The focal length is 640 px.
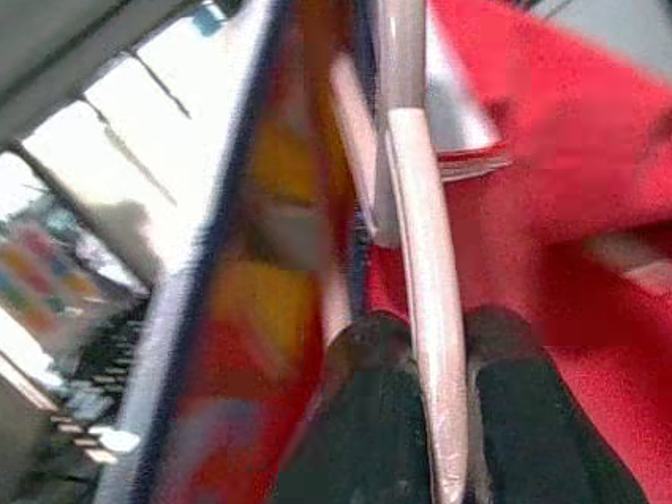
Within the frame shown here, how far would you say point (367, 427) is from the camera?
65mm

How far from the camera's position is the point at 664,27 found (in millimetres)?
1097

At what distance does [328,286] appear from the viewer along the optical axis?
0.142 meters

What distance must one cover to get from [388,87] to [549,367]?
56mm

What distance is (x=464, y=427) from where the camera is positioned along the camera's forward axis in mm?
70

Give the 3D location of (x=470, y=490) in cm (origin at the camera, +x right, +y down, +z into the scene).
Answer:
(1.4, 2.5, 6.5)

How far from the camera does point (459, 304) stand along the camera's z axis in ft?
0.267

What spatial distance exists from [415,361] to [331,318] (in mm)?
64

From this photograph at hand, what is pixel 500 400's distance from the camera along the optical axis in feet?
0.218

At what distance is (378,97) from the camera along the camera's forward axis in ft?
0.363

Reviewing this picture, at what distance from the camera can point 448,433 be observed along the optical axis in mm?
70

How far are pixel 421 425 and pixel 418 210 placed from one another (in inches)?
1.33

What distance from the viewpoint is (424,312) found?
79mm

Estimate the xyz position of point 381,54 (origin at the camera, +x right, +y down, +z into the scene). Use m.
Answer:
(0.008, -0.033, 0.108)

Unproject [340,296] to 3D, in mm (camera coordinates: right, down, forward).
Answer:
(1, 10, 143)
